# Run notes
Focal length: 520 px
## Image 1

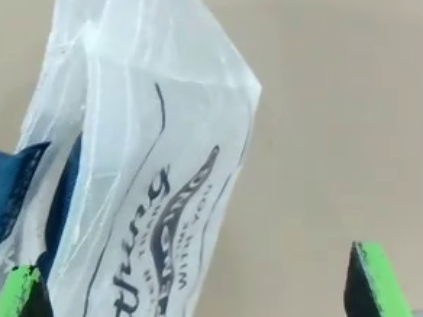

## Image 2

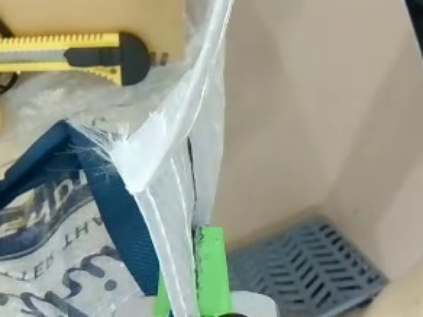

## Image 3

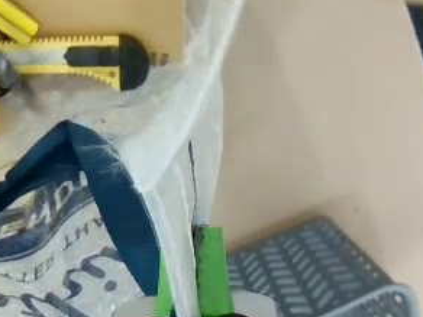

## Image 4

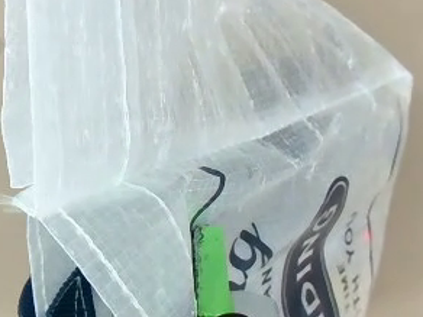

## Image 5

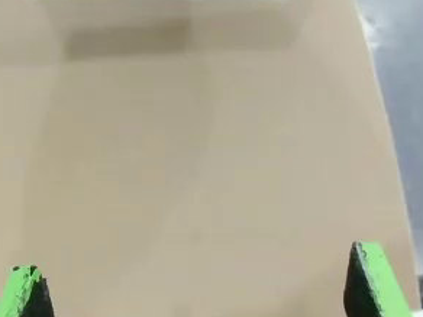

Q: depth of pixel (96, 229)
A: 49.1 centimetres
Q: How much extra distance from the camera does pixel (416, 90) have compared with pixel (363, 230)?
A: 88.4 centimetres
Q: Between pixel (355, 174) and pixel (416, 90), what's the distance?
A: 98.8 centimetres
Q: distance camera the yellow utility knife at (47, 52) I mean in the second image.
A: 32.2 centimetres
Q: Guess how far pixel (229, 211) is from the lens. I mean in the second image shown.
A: 43.4 centimetres
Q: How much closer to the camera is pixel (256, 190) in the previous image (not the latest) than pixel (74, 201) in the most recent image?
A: 32.2 centimetres
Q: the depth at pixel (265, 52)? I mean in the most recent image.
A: 55.8 centimetres
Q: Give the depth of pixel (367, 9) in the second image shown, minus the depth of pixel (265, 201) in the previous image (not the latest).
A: 21.5 centimetres
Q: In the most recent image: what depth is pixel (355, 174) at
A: 52.2 centimetres
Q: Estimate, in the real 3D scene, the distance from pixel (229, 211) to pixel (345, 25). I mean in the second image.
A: 17.8 centimetres
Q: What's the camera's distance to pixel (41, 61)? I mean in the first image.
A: 40.9 centimetres
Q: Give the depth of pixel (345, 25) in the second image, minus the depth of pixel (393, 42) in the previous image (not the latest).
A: 5.4 centimetres
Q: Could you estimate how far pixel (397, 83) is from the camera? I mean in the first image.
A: 45.3 centimetres
